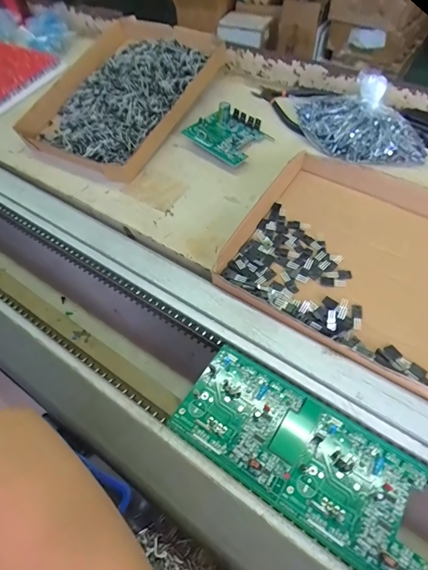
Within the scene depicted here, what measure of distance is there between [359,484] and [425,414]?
8.4 centimetres

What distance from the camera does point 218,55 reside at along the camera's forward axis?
0.584 m

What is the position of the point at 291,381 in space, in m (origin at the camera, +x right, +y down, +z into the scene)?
(0.074, 0.091, 0.327)

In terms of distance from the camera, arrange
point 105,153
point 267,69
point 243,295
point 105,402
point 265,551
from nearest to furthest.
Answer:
point 265,551 < point 105,402 < point 243,295 < point 105,153 < point 267,69

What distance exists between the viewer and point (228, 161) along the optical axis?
0.503m

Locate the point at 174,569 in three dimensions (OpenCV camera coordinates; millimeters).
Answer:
(-33, 237, 285)

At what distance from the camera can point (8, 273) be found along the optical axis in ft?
1.910

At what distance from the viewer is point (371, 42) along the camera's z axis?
2.155 m

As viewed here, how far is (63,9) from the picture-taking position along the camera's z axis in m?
0.839

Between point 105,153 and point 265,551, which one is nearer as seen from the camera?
point 265,551

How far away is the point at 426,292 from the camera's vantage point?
14.92 inches

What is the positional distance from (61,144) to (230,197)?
0.323 metres

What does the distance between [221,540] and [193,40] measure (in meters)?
0.720

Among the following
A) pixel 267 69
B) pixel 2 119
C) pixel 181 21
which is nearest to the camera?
pixel 267 69

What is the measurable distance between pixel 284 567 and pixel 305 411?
0.115 meters

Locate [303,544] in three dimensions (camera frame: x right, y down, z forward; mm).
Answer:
(65, 190, 252)

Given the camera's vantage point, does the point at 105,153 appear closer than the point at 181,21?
Yes

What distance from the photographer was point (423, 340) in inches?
13.92

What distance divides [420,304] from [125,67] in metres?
0.596

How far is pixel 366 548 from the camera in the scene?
0.837ft

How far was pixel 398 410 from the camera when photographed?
30.0cm

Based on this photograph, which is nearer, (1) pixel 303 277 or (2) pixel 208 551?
(2) pixel 208 551

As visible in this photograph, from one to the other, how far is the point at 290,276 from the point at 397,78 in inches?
102.98
